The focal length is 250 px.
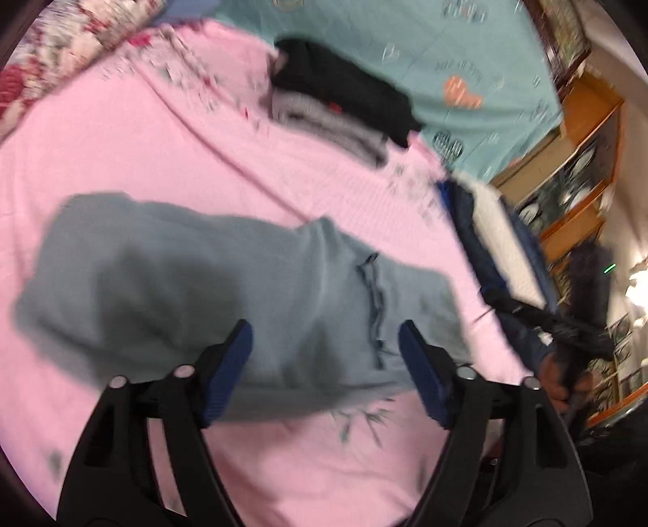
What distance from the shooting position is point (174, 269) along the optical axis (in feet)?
0.423

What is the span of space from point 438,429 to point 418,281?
18.8cm

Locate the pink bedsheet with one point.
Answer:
(121, 133)

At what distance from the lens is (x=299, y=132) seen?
33.3 centimetres

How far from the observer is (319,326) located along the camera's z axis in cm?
18.8

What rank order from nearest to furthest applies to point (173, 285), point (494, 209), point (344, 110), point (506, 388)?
point (506, 388)
point (173, 285)
point (344, 110)
point (494, 209)

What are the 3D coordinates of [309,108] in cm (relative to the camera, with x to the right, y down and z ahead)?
(-2.0, -20.0, 29.3)

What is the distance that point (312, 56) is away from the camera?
0.883 feet

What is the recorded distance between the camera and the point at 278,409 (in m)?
0.129

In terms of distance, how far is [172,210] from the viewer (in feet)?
0.436

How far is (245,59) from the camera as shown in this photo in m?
0.330

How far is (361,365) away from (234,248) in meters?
0.137

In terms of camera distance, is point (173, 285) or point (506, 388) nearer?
point (506, 388)

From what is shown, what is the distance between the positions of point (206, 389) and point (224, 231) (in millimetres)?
133

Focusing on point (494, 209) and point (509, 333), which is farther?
point (494, 209)

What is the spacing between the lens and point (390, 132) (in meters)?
0.365

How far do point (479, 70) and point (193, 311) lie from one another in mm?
861

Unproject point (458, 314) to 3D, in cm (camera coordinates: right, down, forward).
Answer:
(20.4, 8.6, 33.2)
